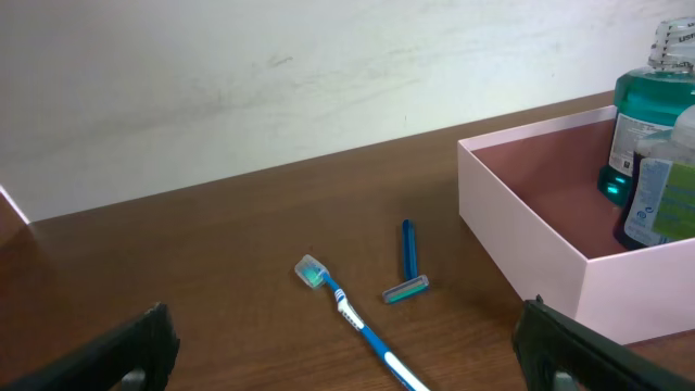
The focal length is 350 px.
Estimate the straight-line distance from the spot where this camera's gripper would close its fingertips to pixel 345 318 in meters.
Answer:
0.227

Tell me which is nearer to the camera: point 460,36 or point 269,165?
point 460,36

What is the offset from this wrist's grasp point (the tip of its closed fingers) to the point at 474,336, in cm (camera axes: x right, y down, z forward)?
(9.8, 7.5, 17.7)

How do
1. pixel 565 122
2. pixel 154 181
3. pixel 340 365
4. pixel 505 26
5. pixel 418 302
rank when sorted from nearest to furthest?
pixel 340 365, pixel 418 302, pixel 565 122, pixel 505 26, pixel 154 181

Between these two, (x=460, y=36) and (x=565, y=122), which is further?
(x=460, y=36)

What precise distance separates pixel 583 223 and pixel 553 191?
0.057m

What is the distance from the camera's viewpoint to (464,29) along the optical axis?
1.815 feet

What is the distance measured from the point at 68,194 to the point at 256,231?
1.339 feet

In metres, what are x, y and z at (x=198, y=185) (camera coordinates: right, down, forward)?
(-0.270, -0.020, 0.630)

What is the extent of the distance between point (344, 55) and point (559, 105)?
388mm

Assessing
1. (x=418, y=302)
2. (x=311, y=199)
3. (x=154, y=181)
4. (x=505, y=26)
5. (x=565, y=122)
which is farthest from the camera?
(x=154, y=181)

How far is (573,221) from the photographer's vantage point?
360mm

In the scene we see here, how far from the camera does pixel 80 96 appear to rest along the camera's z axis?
540 millimetres

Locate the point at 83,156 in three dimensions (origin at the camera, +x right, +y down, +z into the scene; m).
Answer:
(-0.446, -0.066, 0.586)

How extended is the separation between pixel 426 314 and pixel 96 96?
22.82 inches

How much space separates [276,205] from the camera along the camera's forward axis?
50.8cm

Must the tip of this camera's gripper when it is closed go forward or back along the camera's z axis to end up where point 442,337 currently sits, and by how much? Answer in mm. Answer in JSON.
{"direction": "forward", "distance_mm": 181}

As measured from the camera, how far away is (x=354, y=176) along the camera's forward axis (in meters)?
0.538

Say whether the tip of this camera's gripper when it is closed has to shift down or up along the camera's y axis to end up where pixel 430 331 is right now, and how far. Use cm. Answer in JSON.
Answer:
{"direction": "down", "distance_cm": 7.5}

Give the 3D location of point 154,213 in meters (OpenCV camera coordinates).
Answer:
(-0.312, 0.027, 0.563)

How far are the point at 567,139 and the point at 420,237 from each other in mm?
185

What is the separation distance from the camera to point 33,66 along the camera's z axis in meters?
0.515

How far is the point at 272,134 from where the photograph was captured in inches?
23.73

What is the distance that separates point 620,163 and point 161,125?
0.627m

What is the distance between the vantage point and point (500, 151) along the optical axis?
1.196ft

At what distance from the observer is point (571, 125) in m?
0.362
